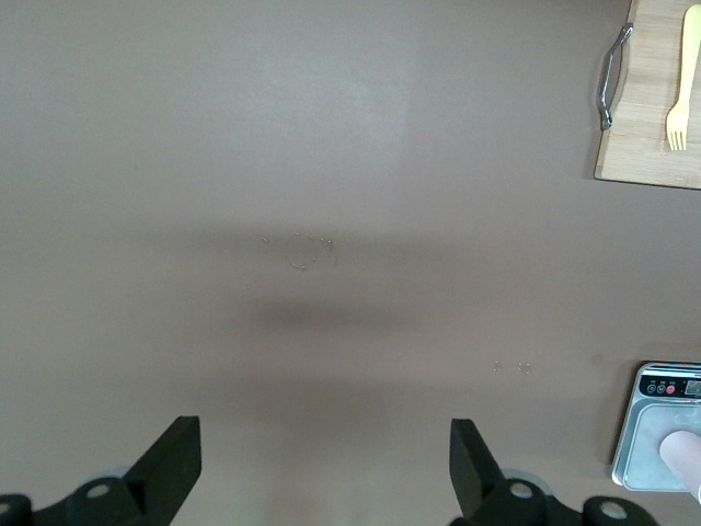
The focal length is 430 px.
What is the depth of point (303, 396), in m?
0.594
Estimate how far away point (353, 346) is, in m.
0.580
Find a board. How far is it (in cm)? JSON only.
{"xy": [646, 132], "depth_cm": 52.0}
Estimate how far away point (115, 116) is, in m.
0.492
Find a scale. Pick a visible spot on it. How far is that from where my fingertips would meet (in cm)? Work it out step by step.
Where the fingertips would meet: at (327, 428), depth ≈ 16.4 cm
Scale: at (646, 439), depth ≈ 60.4 cm
Forward = object depth - fingertip depth = 60.4 - 16.4 = 44.0 cm
Right of the fingertips ≈ 43.1 cm
Down from the fingertips ≈ 18.5 cm
Total distance = √(forward² + right² + down²) = √(44.0² + 43.1² + 18.5²) = 64.3 cm
